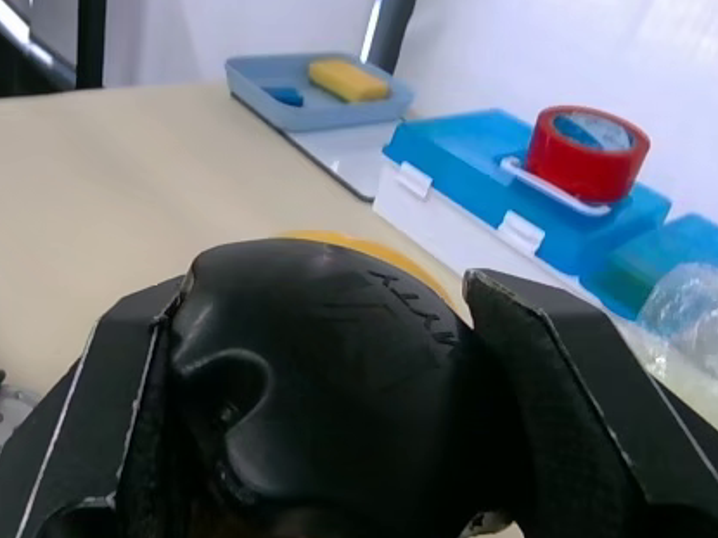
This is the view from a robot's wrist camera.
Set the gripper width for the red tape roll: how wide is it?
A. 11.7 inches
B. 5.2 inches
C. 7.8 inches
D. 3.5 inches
D.
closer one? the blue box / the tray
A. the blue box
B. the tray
A.
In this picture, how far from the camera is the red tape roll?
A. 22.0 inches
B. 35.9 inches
A.
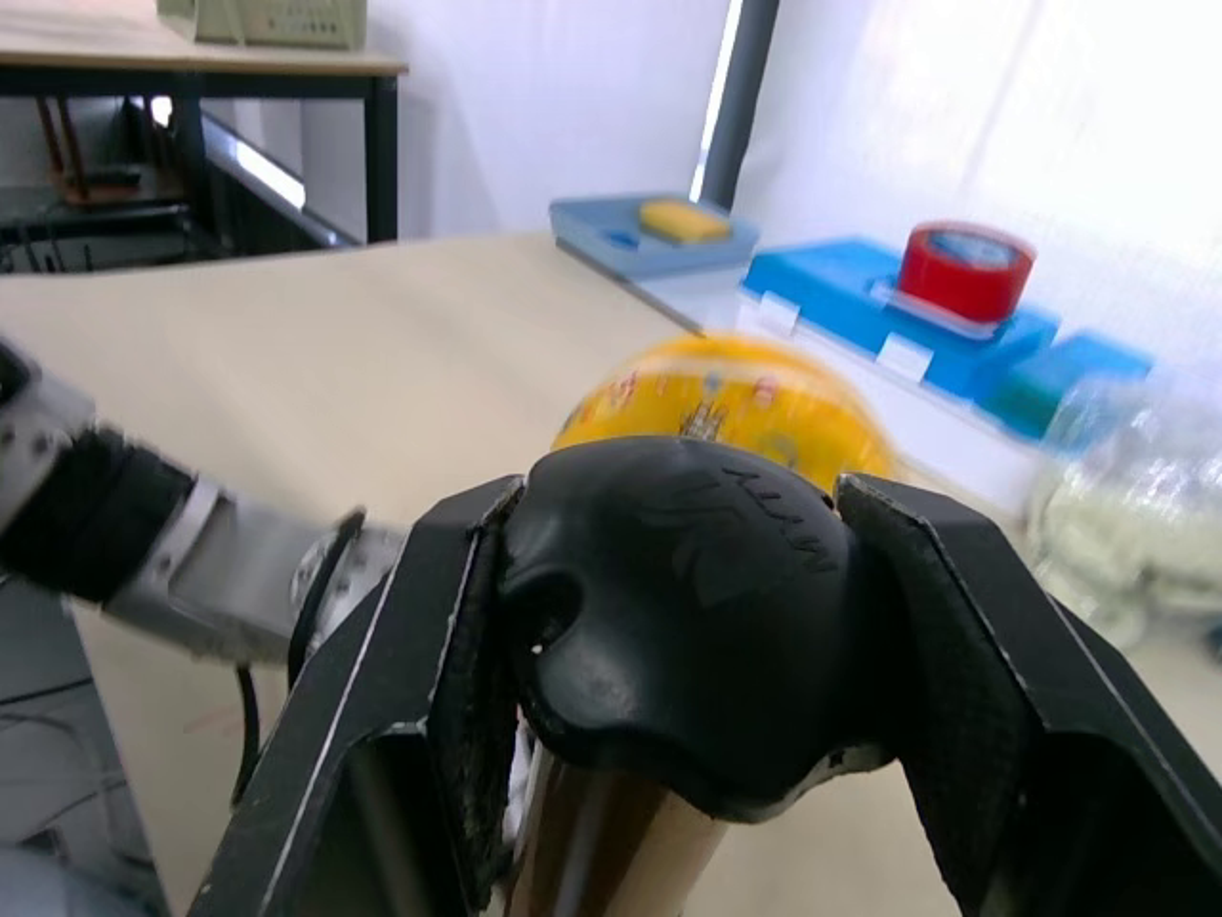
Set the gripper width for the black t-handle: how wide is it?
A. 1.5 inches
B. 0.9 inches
A.
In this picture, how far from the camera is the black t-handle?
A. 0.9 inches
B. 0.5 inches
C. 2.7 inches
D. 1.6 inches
C.
